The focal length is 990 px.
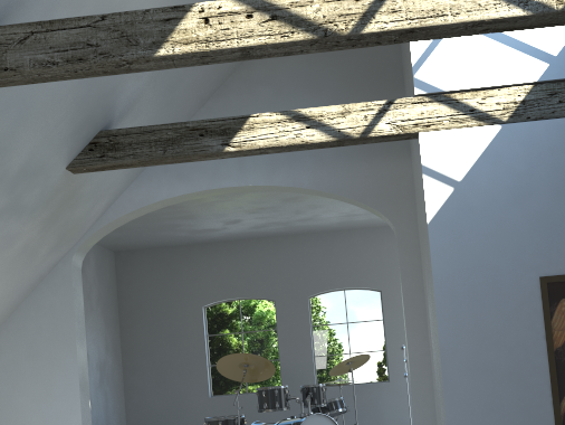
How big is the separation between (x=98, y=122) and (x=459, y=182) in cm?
238

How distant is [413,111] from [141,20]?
2375 mm

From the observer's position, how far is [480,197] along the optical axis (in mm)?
6353

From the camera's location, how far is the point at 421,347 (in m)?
7.49

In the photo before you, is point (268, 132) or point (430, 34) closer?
point (430, 34)

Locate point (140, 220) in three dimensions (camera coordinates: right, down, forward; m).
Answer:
(-1.56, 0.10, 10.96)

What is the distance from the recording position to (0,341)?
7828 mm

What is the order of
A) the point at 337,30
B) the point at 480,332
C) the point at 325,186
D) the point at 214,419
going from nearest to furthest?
the point at 337,30, the point at 480,332, the point at 325,186, the point at 214,419

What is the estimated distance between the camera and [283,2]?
15.2 ft

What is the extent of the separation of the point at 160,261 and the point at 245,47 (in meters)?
8.70

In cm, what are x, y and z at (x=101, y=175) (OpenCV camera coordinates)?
(-132, -27, 727)

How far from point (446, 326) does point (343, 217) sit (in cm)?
569

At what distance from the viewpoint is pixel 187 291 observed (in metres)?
13.0

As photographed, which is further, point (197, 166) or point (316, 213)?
point (316, 213)

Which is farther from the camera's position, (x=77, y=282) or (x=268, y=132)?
(x=77, y=282)

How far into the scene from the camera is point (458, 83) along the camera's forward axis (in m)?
6.49

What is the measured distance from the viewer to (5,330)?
25.7ft

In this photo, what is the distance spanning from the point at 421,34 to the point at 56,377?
4.46 meters

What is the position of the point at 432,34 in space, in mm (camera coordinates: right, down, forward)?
(693, -817, 4636)

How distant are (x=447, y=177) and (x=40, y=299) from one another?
11.3ft

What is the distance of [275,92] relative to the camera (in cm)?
792

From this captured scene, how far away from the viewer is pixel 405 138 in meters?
6.62

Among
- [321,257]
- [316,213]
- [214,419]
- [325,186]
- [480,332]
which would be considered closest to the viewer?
[480,332]
